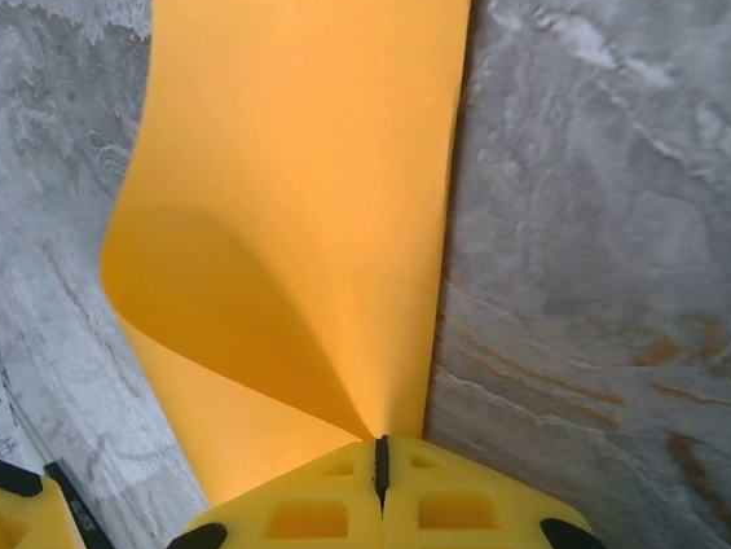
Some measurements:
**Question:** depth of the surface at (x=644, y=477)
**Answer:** 6.4 cm

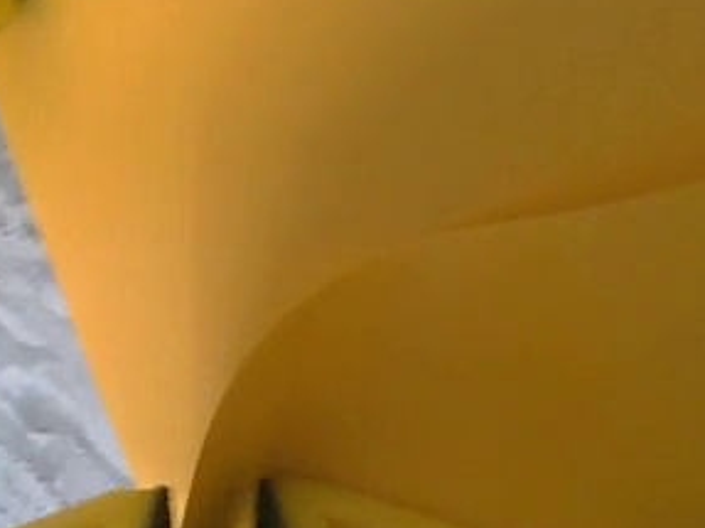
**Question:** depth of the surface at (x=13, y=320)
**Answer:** 11.6 cm

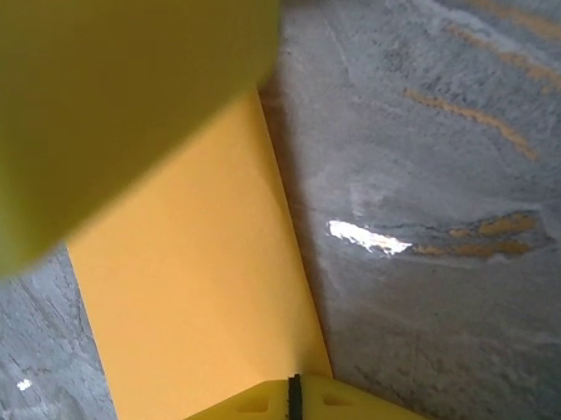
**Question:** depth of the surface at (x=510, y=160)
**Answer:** 5.8 cm

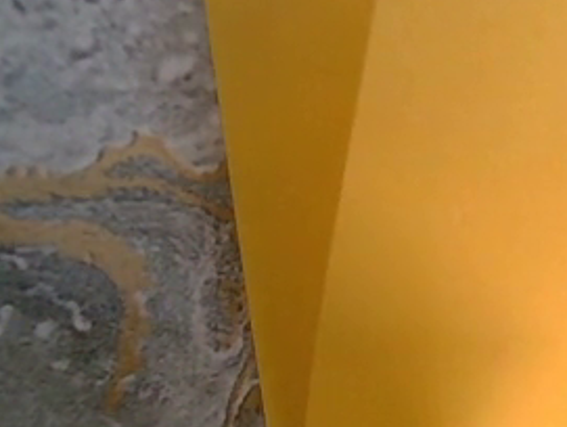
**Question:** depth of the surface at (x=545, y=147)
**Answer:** 7.3 cm

